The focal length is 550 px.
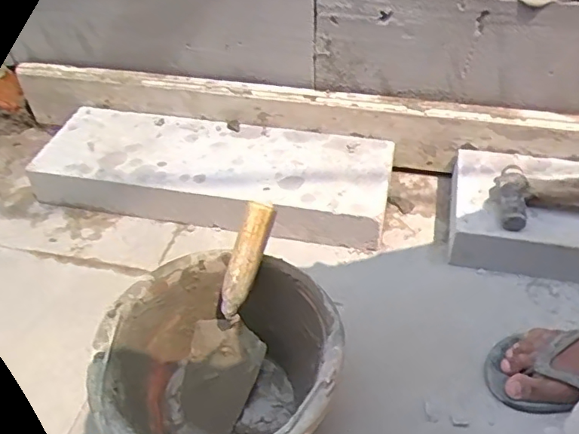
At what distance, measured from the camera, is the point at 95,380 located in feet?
1.764

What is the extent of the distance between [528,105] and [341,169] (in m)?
0.311

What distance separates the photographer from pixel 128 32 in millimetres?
897

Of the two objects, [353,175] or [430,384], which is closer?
[430,384]

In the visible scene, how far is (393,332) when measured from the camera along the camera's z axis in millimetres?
792

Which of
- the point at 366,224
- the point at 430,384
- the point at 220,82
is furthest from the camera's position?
the point at 220,82

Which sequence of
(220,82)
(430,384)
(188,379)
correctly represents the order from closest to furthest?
(188,379) → (430,384) → (220,82)

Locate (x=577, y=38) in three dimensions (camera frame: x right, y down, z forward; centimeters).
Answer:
(41.2, -25.5, 78.8)

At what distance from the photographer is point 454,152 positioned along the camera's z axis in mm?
936

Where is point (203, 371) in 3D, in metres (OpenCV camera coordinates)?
(-0.101, 0.184, 0.653)

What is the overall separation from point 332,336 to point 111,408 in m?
0.225

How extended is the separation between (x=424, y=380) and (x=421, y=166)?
0.397 m

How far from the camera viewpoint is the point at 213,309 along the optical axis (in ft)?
2.206

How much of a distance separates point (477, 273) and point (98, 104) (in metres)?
0.743

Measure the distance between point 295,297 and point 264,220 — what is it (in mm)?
108

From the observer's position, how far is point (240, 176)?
2.913ft

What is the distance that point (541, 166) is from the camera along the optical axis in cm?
88.0

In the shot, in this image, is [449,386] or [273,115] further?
[273,115]

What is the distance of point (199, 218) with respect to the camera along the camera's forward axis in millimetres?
895

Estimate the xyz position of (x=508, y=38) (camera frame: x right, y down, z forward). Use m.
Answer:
(0.323, -0.264, 0.811)

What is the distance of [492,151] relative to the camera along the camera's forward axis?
0.917m

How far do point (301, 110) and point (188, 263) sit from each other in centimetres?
41.3

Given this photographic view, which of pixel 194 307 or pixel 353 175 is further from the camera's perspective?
pixel 353 175
